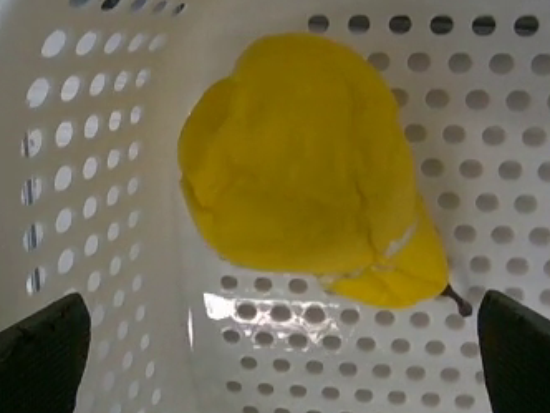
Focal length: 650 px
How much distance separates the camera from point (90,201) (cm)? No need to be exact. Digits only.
18
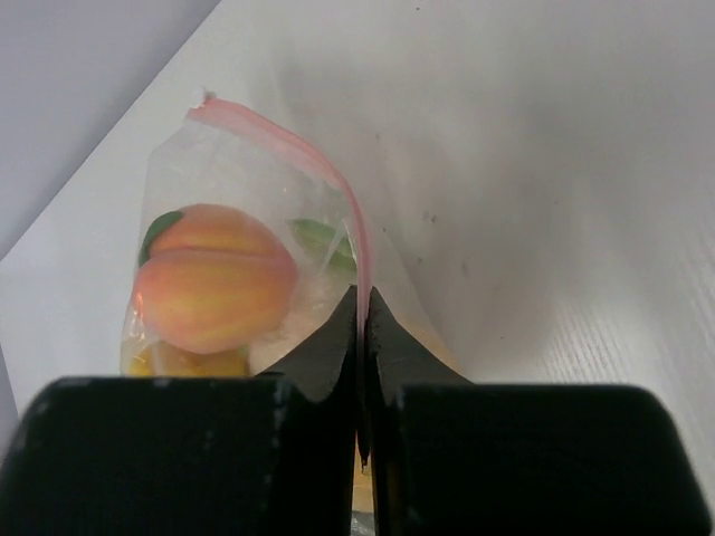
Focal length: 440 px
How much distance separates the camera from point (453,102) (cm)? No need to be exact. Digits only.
26
